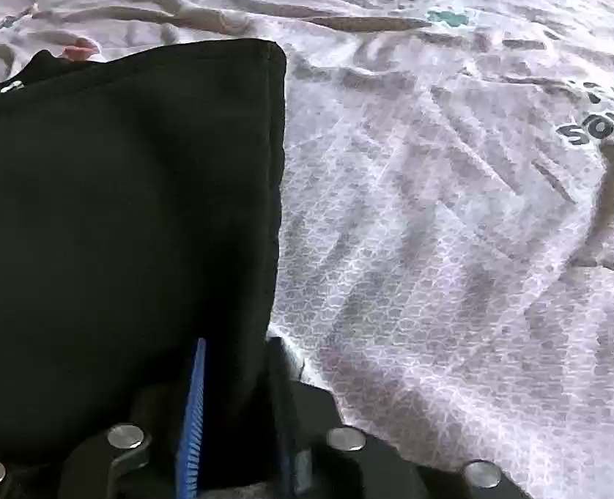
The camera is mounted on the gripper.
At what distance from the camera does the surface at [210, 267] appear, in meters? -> Estimated at 0.138 meters.
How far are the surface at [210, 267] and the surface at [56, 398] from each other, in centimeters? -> Best guess: 6.4 centimeters.
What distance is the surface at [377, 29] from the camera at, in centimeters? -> It's 26.9 centimeters away.
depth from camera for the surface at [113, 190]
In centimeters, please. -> I'd say 15.9 centimeters.
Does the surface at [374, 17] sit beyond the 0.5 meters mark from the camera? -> No
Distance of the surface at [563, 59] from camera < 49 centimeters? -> Yes
